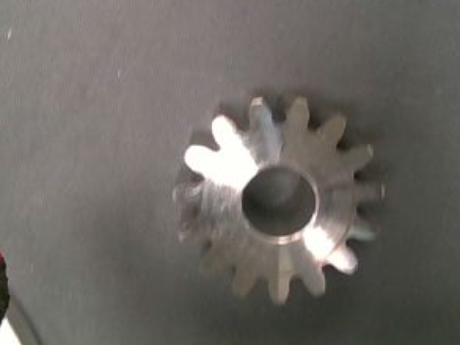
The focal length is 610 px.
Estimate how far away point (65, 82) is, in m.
0.14
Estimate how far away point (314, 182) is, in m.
0.12
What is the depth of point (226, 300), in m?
0.15
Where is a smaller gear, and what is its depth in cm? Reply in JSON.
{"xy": [275, 198], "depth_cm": 13.7}
